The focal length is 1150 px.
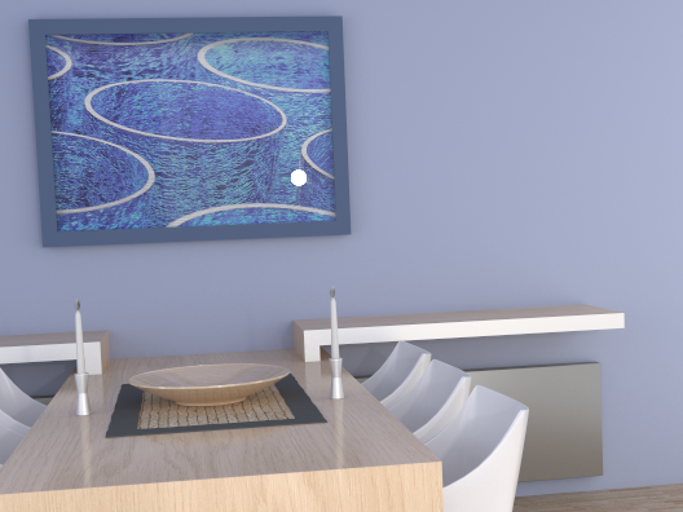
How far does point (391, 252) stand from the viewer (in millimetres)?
4917

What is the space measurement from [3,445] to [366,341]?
1.46 metres

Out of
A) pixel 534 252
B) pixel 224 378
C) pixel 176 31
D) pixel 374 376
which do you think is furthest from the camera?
pixel 534 252

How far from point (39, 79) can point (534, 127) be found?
2.07 meters

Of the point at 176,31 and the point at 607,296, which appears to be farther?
the point at 607,296

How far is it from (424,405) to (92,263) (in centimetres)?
169

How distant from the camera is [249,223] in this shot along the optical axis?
4764mm

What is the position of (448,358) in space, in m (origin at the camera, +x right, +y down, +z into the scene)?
(0.46, 0.45, 4.97)

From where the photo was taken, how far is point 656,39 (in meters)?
5.04

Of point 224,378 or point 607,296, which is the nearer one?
point 224,378

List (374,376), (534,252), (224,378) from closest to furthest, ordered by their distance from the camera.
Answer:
(224,378)
(374,376)
(534,252)

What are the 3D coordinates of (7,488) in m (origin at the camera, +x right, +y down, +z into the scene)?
(-0.73, 0.51, 2.50)

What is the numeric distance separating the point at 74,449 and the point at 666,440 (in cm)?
310

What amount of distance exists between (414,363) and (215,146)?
125cm

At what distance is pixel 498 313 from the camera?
4781 millimetres

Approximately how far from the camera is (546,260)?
501 centimetres

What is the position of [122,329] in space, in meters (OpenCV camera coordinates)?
(-0.91, 0.30, 4.78)

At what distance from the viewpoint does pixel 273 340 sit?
4.86 metres

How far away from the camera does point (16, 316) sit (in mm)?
4717

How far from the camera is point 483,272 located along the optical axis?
4973 mm

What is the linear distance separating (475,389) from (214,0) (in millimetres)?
2317

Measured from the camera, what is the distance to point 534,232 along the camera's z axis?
500 cm

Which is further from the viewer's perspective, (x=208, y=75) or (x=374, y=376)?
(x=208, y=75)
